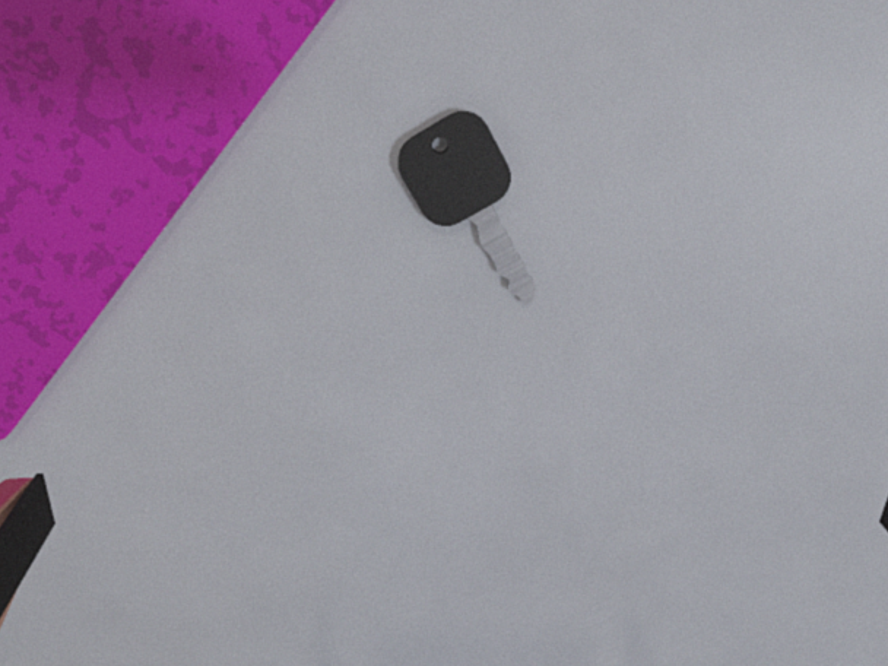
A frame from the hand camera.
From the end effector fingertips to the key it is 12.6cm.
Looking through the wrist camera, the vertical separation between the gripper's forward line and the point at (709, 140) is 0.9cm up.
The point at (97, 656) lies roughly 23.3cm from the fingertips.
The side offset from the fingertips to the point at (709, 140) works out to 7.0cm right.
